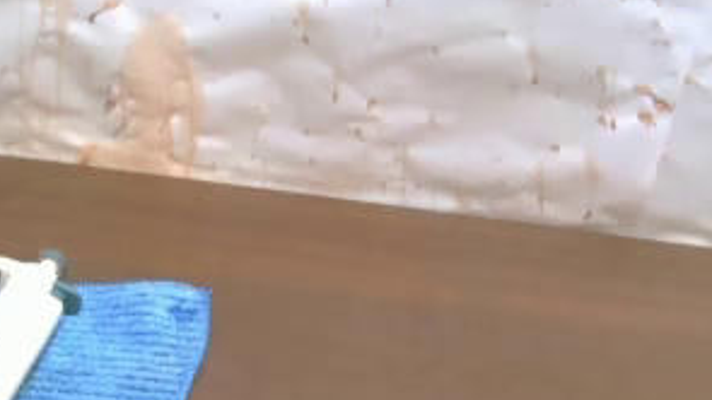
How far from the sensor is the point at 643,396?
1.429 ft

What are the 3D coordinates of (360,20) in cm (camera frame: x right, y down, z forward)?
(0.3, -12.7, 58.2)

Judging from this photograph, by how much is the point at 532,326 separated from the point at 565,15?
235 millimetres

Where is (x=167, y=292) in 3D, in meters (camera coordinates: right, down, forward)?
(-0.106, 0.053, 0.436)

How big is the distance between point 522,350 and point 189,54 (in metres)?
0.32

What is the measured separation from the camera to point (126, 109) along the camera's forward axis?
0.60 m

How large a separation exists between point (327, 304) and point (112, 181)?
0.22 meters

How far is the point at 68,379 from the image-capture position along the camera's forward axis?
0.36m

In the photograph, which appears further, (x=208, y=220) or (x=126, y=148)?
(x=126, y=148)

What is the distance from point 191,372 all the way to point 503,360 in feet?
0.59

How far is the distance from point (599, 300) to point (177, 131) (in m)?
0.33

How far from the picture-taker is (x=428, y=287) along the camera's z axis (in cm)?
51.1

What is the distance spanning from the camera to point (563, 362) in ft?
1.49

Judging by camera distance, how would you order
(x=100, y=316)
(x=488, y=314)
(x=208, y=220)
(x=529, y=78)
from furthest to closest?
(x=529, y=78) → (x=208, y=220) → (x=488, y=314) → (x=100, y=316)

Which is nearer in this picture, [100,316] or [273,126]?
[100,316]

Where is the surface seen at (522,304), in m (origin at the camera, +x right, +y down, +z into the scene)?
(0.108, 0.069, 0.509)

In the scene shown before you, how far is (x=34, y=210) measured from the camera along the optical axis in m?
0.52

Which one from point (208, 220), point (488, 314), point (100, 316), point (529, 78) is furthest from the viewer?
point (529, 78)

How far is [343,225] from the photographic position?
578 mm

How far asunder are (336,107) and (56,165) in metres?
0.22

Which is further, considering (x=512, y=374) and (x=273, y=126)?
(x=273, y=126)

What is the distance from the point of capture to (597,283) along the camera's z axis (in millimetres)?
556

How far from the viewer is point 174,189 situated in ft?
1.94
